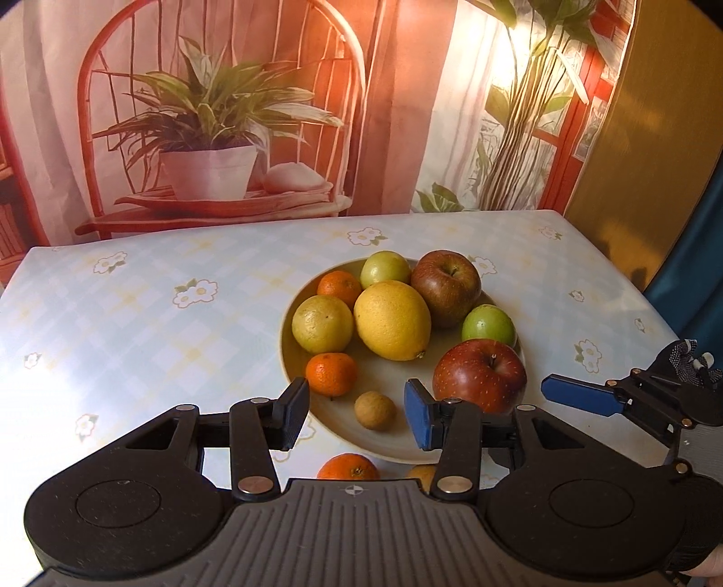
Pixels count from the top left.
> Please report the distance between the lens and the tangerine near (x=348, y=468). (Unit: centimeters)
18
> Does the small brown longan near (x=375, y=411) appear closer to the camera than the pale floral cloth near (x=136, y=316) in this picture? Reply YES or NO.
YES
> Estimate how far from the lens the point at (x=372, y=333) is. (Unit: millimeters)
239
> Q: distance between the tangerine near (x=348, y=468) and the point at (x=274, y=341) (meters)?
0.13
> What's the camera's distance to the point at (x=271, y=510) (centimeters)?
5
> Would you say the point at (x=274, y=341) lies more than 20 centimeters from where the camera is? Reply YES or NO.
YES
